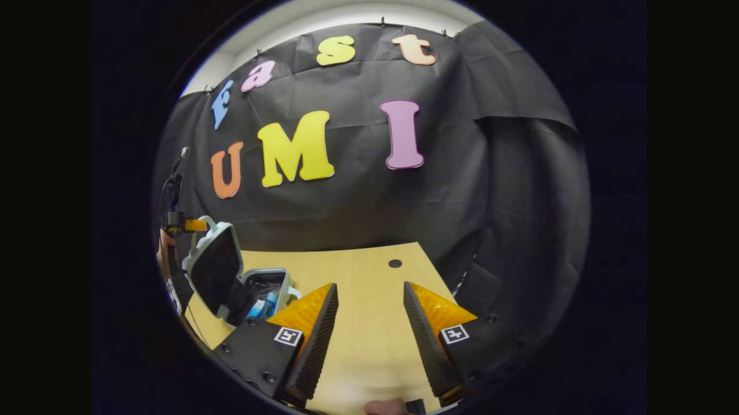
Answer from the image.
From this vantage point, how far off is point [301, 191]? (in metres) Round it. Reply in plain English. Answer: The distance from the camera to point [301, 191] is 0.75 m.
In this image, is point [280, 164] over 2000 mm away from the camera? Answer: No.
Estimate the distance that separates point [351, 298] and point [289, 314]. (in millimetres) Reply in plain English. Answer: The real-world distance between point [351, 298] and point [289, 314] is approximately 521 mm.
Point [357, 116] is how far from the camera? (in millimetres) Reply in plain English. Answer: The range from the camera to point [357, 116] is 636 mm.
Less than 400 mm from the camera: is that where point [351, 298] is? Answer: No.
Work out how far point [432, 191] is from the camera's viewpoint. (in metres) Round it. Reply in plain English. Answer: The depth of point [432, 191] is 0.78 m.
